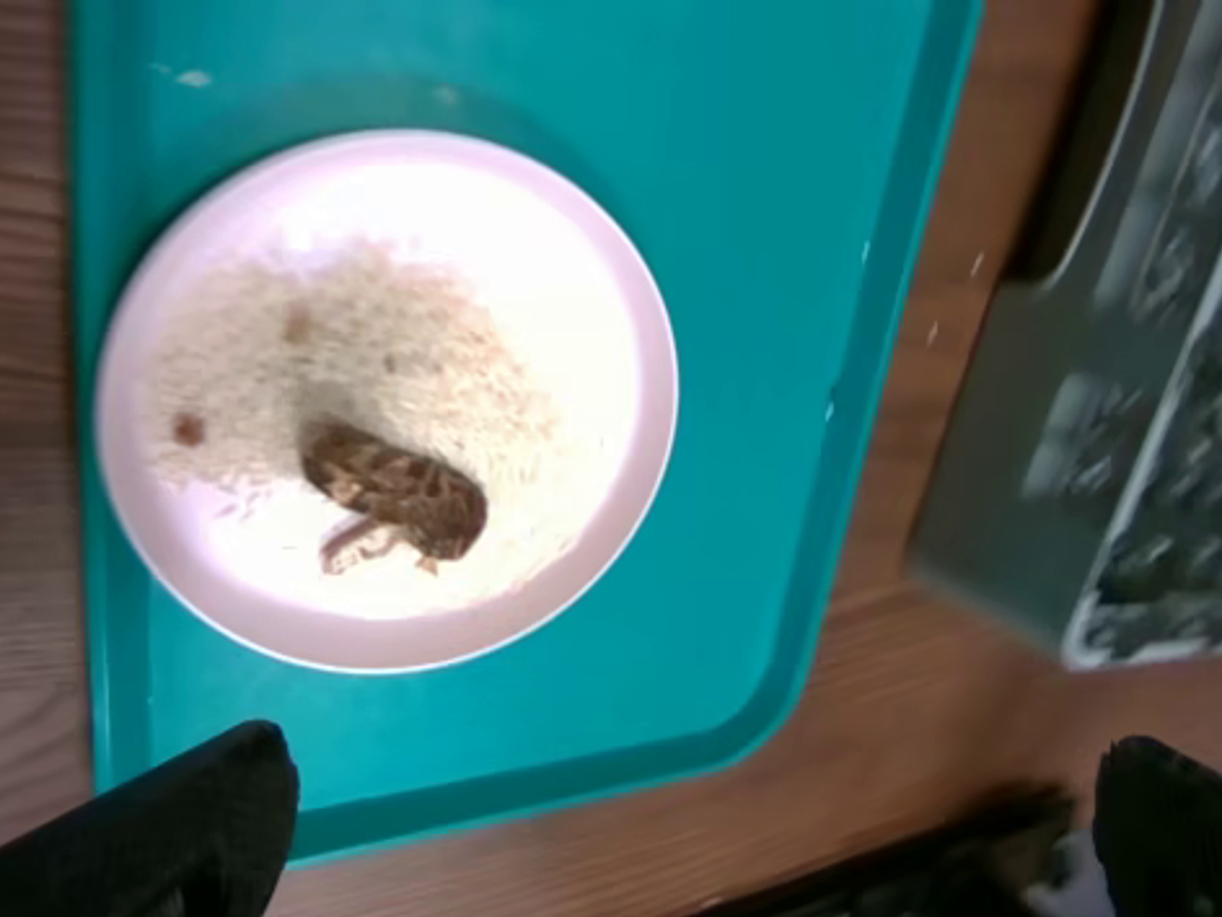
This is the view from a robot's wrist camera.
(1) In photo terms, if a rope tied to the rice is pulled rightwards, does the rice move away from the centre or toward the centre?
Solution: Toward the centre
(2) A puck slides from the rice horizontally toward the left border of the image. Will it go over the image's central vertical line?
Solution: No
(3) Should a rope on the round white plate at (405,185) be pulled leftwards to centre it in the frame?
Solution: No
